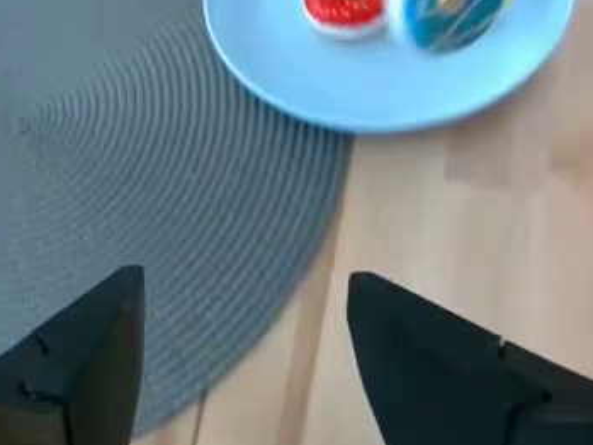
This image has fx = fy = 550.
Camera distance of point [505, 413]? 6.8 cm.
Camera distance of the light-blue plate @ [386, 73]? 29.0 cm.
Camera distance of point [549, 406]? 6.6 cm.
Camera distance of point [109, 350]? 7.2 cm.
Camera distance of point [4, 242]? 27.1 cm.
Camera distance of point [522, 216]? 26.2 cm.
